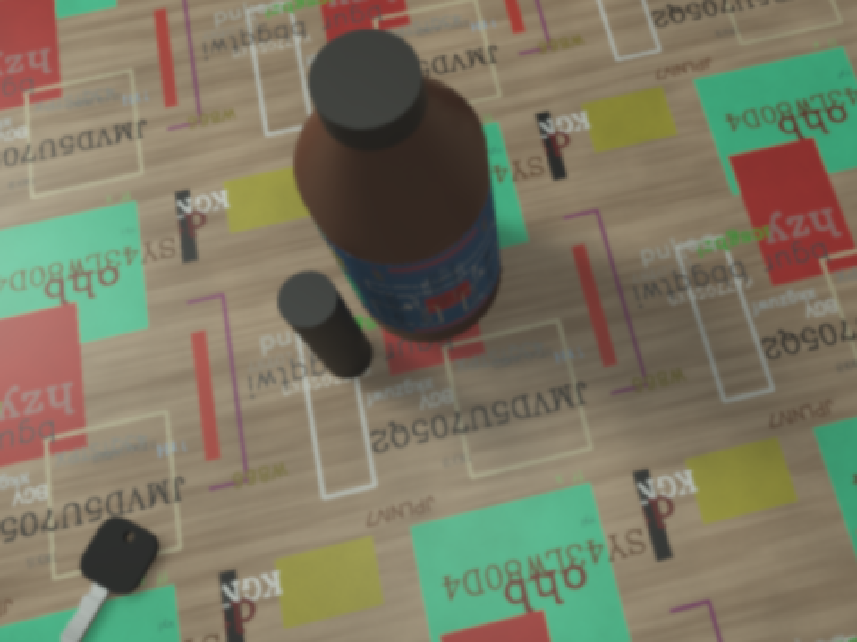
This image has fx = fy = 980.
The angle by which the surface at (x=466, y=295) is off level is 90°.
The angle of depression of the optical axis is 73°.
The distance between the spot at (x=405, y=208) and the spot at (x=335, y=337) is 7 cm.
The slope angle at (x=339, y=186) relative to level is 61°.
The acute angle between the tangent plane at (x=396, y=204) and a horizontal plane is 61°.
